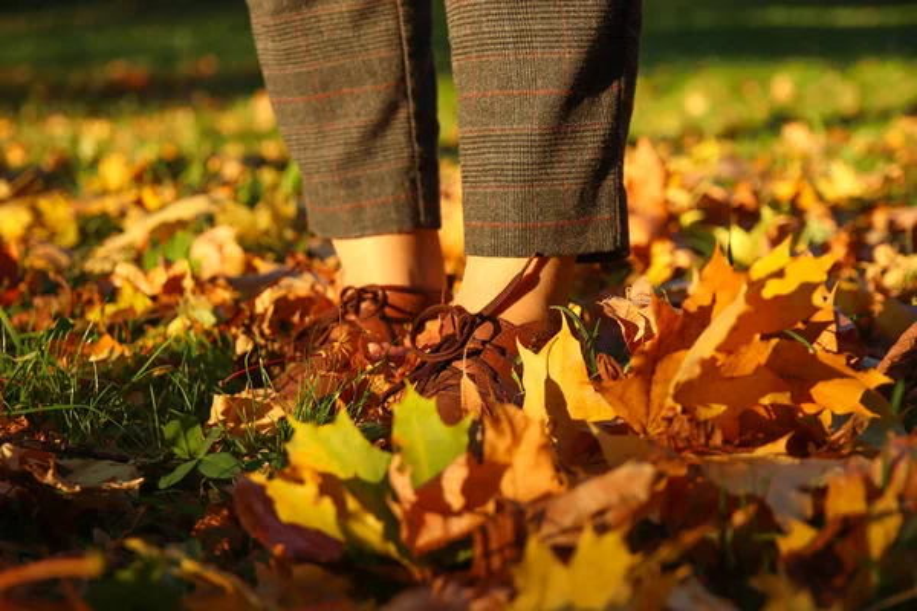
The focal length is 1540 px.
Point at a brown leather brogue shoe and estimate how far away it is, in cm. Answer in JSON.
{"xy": [474, 353], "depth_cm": 105.1}
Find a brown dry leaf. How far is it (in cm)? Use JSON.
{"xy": [774, 481], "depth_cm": 83.1}
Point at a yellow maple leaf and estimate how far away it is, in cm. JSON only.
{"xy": [561, 382], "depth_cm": 93.4}
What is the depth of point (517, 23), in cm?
102.2
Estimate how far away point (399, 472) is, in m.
0.824
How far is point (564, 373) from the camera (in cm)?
93.4
